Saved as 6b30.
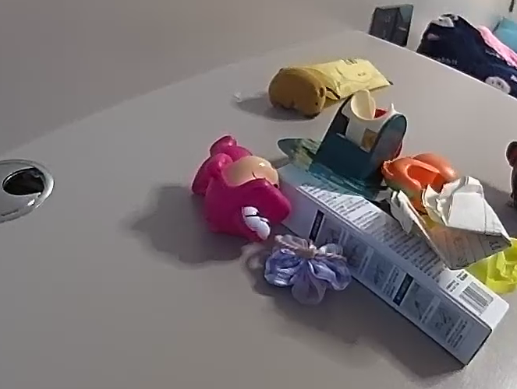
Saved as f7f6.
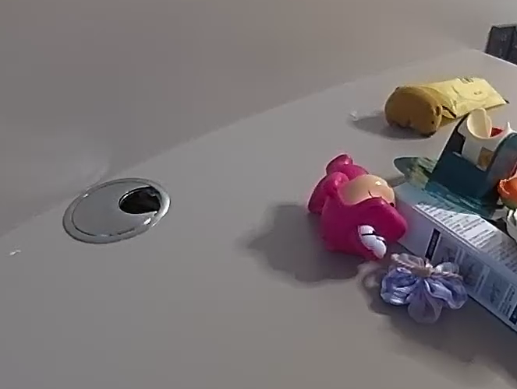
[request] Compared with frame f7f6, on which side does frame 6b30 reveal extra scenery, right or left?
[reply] right
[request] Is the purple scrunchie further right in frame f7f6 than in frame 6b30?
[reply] yes
